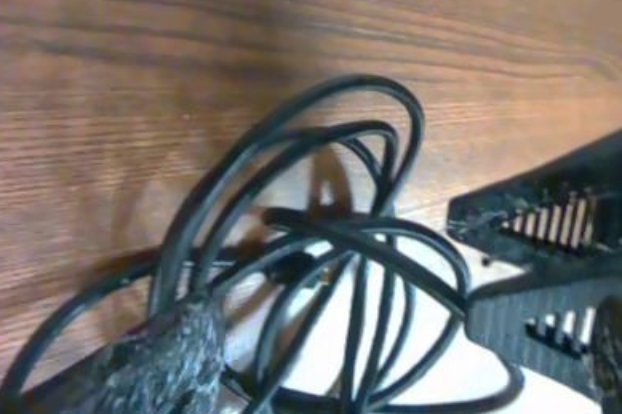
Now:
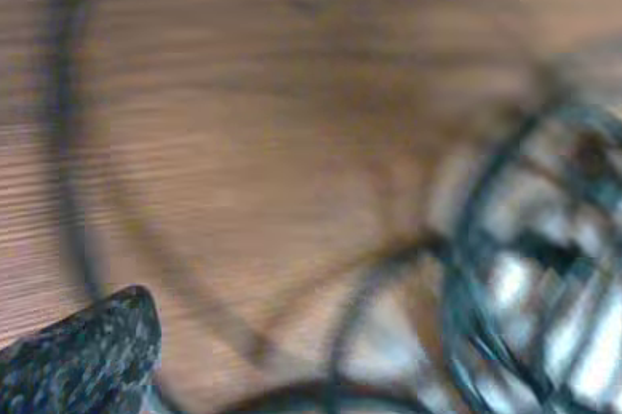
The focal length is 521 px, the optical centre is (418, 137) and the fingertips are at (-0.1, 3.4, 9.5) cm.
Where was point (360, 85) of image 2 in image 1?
[51, 80]
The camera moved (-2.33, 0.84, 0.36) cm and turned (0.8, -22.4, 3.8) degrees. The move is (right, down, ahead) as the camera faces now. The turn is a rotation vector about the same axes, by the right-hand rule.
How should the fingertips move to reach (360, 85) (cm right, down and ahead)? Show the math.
Match in image 1: (51, 80)
Lens distortion: small
Without the rotation = (51, 80) rotated by (-0.8, 22.4, -3.8) degrees = (298, 110)
Parallax in x = 298 - 360 = -62 px
Pixels from centre = 298 - 418 = -120 px
Depth = (focal length * move right - pixels from centre * move ahead) / parallax = (521 * (-2.33) - (-120) * 0.36) / (-62) = (-1213.93 - (-43.2)) / (-62) = -1170.73 / (-62) = 18.9 cm
Right of the camera = (x - centre x) * depth / focal length = (360 - 418) * 18.9 / 521 = -2.1 cm
Down from the camera = (y - centre y) * depth / focal length = (85 - 137) * 18.9 / 521 = -1.9 cm
Offset = (right, down, depth) - fingertips = (-2.1, -1.9, 18.9) - (-0.1, 3.4, 9.5) = (-2.0, -5.3, 9.4) cm
Between the fingers? no
